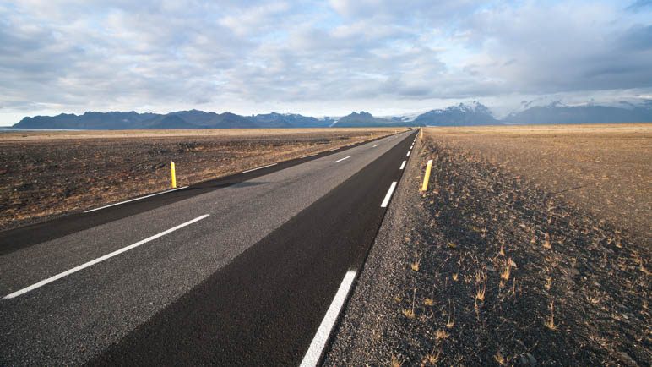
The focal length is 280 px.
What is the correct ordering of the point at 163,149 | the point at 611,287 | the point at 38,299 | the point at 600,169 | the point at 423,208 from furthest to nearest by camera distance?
the point at 163,149 → the point at 600,169 → the point at 423,208 → the point at 611,287 → the point at 38,299

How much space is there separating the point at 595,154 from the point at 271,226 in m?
28.4

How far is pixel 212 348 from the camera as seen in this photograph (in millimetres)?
2820

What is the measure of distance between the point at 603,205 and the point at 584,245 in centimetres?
477

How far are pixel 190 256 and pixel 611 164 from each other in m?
23.9

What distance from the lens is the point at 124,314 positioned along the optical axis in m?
3.38

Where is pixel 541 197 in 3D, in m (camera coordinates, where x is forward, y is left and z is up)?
(9.88, -7.68, -0.50)

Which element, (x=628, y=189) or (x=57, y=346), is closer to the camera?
(x=57, y=346)

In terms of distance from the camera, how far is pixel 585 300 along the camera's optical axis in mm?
3910

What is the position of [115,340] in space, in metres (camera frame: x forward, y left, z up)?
(2.95, 2.24, -1.66)

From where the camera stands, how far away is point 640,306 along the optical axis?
3.90 meters

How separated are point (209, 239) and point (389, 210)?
4.40 meters

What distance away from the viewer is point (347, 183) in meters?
10.6

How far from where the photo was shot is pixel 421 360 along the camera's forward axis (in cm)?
271

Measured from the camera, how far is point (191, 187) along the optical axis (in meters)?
11.0

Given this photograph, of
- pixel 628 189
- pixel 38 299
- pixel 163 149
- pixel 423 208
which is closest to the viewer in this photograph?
pixel 38 299

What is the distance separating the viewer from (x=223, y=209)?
7.61 meters

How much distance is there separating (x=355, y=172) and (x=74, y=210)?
34.0 ft

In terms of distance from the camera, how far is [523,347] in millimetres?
2914

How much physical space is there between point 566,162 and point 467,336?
20928mm

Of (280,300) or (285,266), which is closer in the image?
(280,300)

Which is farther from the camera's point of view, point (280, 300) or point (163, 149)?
point (163, 149)

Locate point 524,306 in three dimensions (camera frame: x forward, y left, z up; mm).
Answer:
(3631, -2602, -1608)
